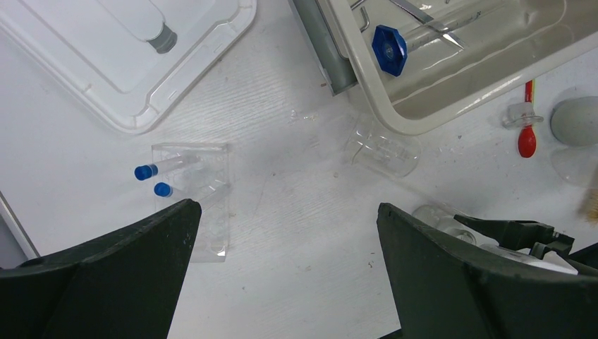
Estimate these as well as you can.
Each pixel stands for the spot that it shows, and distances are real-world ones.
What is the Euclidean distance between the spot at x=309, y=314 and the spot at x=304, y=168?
19.7 cm
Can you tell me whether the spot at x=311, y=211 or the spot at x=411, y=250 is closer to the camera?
the spot at x=411, y=250
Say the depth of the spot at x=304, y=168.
37.5 cm
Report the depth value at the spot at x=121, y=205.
36.1 cm
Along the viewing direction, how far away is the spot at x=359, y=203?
38.9 cm
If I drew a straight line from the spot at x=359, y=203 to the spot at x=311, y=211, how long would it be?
6.3 cm
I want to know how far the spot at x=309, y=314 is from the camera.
40.6 cm
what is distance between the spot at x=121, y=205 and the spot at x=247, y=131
17.4 cm
